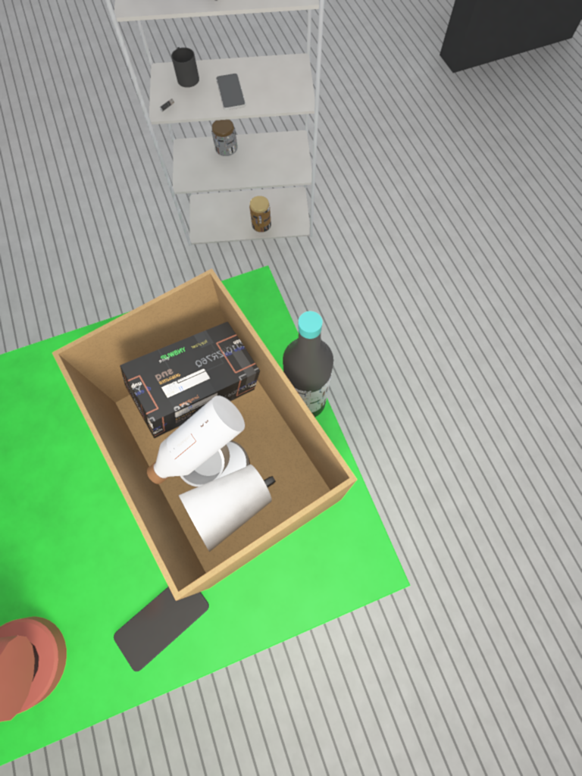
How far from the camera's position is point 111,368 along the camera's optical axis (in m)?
0.75

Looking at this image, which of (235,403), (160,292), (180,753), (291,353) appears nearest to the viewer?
(291,353)

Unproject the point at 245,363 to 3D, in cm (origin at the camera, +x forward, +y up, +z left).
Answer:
(68.8, 3.7, 6.9)

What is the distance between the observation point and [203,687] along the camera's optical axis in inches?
54.22

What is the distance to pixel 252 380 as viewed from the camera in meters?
0.70

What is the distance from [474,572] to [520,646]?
0.24 meters

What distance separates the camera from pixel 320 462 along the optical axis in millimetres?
716

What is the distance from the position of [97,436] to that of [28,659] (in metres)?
0.33

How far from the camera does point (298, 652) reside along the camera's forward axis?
1.41 meters

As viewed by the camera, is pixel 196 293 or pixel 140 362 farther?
pixel 196 293

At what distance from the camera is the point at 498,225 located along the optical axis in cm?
196.9

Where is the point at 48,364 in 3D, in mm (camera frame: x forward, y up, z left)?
(877, 45, 469)

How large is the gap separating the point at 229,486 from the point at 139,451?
244 millimetres

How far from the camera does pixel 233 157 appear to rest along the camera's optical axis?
172.9 centimetres

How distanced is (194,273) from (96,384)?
123.7cm

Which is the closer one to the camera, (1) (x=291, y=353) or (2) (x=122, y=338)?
(1) (x=291, y=353)

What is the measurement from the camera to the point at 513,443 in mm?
1631
